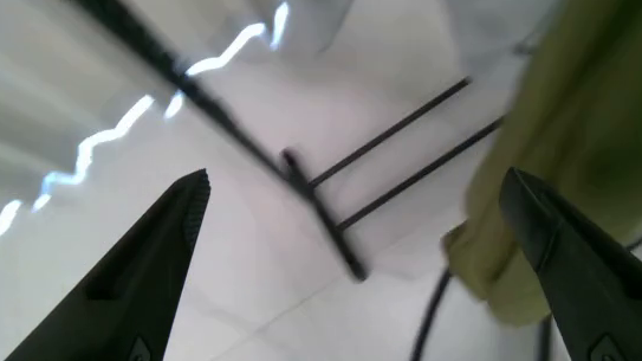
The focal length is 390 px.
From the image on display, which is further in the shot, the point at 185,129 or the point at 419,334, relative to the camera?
the point at 185,129

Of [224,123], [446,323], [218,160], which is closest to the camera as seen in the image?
[224,123]

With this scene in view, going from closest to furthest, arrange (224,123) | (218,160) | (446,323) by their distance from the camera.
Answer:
1. (224,123)
2. (446,323)
3. (218,160)

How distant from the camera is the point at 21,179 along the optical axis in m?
1.211

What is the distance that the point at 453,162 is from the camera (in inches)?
37.35

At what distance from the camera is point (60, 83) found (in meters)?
1.055

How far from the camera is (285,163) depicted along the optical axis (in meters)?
1.057

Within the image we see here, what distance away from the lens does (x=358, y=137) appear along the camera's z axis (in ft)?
3.442

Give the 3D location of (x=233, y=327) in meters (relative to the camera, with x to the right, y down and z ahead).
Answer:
(-0.218, 0.369, 0.954)

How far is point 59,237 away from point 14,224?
0.711 ft

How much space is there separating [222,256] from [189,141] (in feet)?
1.291

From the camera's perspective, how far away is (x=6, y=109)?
1.034 meters

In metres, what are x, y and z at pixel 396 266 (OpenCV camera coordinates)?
(0.179, 0.204, 0.897)

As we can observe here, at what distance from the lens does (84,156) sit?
1297 millimetres

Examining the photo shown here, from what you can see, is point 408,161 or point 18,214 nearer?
point 408,161

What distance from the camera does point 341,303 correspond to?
90.2 cm

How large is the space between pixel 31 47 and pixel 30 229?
62.5cm

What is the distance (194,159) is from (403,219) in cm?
65.3

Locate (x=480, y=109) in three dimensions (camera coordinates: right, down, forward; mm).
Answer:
(409, -181, 982)

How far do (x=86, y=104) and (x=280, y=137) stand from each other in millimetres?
588

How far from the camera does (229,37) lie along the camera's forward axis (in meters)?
1.231

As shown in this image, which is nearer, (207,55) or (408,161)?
(408,161)

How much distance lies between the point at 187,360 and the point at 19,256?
72.4 centimetres
